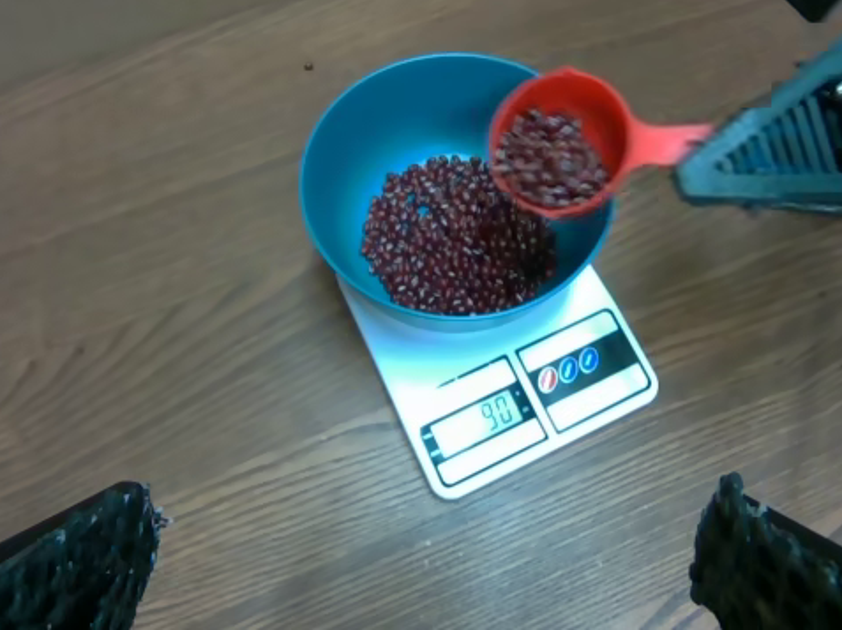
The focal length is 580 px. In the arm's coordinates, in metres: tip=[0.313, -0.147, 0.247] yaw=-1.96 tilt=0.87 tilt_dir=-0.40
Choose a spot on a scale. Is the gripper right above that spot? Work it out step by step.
Scale: pixel (576, 376)
Where the gripper would land: (429, 553)
Error right in the image ≈ 0.088 m
Error up in the image ≈ 0.099 m
Image right, in the arm's axes = (cos(yaw), sin(yaw)) = (cos(-1.96), sin(-1.96)) = (-0.379, -0.925)
Image up, in the arm's axes = (-sin(yaw), cos(yaw)) = (0.925, -0.379)
Move = error right × image right + error up × image up = 0.088 × (-0.379, -0.925) + 0.099 × (0.925, -0.379) = (0.058, -0.119) m
Goal = tip + move = (0.313, -0.147) + (0.058, -0.119) = (0.371, -0.266) m
Distance to move = √(0.058² + (-0.119)²) = 0.132 m
Lined up (within 0.02 m)? 0.132 ≥ 0.02, so no
